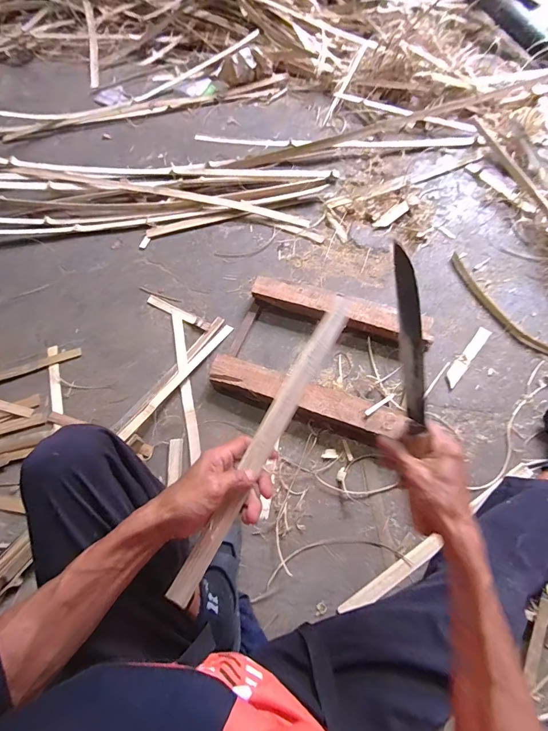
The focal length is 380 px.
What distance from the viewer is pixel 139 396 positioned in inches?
30.78

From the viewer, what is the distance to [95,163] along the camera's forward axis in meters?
1.108

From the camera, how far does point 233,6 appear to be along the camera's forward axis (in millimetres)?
1285

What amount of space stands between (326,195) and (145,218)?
1.596 feet

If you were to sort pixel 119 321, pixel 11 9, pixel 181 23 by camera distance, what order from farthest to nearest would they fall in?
1. pixel 11 9
2. pixel 181 23
3. pixel 119 321

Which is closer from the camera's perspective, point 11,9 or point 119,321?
point 119,321

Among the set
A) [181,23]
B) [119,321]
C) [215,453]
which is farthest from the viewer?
[181,23]

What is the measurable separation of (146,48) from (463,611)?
5.859 ft

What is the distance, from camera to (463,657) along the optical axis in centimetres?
31.7

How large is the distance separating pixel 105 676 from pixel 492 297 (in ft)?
3.027

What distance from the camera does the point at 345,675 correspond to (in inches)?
17.12

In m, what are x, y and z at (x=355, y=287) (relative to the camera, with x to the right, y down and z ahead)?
(0.189, -0.180, 0.870)

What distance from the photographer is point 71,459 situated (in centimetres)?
36.1

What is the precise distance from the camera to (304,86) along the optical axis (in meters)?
1.217

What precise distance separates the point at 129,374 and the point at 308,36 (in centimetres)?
127.5

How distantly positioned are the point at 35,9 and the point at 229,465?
2.005m

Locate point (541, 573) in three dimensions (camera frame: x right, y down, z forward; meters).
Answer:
(0.379, 0.295, 0.530)

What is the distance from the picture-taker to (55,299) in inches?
35.73

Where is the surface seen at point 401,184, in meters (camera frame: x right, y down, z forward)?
(0.343, -0.486, 1.007)

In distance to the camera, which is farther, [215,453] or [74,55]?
[74,55]

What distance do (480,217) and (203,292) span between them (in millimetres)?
725

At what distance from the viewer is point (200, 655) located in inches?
16.47

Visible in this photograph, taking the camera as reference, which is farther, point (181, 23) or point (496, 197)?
point (181, 23)
